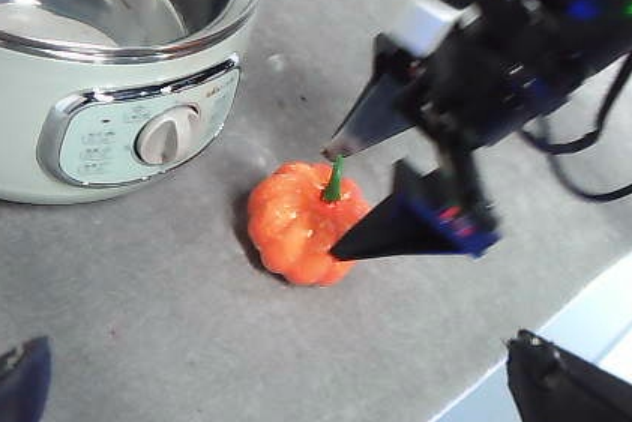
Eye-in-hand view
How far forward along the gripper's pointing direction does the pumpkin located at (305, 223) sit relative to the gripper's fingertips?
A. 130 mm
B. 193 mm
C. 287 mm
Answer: C
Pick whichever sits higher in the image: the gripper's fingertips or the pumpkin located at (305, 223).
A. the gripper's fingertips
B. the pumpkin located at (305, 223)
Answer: B
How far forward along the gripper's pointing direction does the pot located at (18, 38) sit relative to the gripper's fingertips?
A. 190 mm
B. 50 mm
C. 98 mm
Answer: A
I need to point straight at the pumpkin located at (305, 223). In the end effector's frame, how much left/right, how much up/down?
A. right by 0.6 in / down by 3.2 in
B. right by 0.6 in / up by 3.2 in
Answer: A
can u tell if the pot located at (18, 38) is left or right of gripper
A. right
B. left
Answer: B
